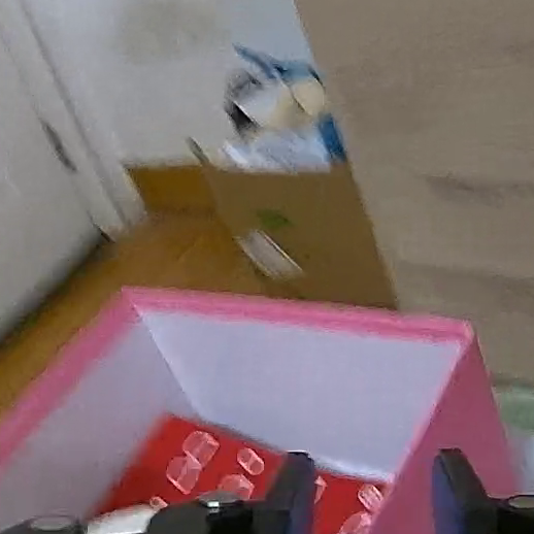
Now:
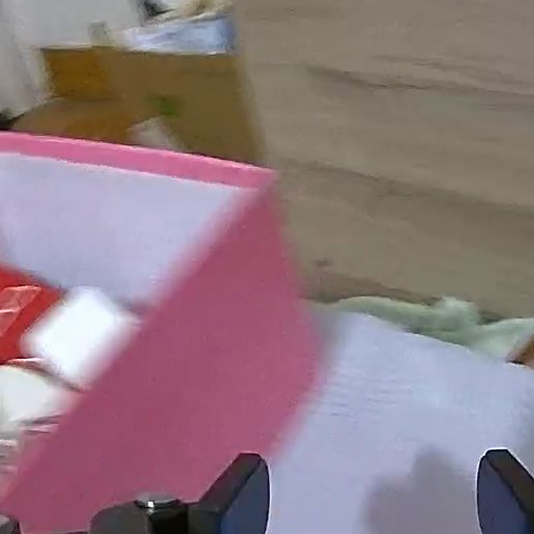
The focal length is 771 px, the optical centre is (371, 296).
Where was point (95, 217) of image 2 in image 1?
[278, 369]
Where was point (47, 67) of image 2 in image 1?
[137, 184]
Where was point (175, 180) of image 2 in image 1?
[367, 336]
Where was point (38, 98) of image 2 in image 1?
[133, 217]
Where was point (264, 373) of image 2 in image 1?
hidden
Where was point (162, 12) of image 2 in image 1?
[254, 125]
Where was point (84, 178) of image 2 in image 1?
[265, 335]
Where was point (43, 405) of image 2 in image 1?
out of view
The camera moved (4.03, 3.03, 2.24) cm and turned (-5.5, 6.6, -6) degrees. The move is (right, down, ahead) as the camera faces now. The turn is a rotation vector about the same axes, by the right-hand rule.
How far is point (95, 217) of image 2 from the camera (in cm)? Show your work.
Match in image 1: (278, 369)
Lens distortion: too large to triangulate
Estimated depth ~ 34.7 cm
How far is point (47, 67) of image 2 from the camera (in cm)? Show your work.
Match in image 1: (137, 184)
Lens distortion: too large to triangulate
Estimated depth ~ 144.5 cm
